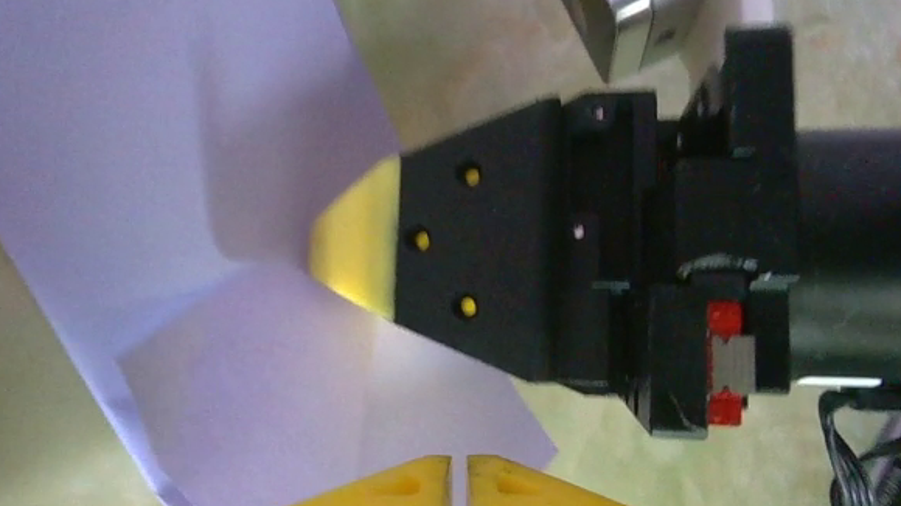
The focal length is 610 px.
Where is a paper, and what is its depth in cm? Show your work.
Pixel: (166, 104)
Opposite edges: (28, 282), (385, 114)
Size in pixels = sqrt((385 - 28)**2 + (282 - 114)**2) = 395 px
Real size ~ 9.7 cm
Depth = focal length * real size / size in pixels = 610 * 9.7 / 395 = 15.0 cm
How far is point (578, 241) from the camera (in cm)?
12.7
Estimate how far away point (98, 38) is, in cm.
13.5
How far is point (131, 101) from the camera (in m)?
0.138
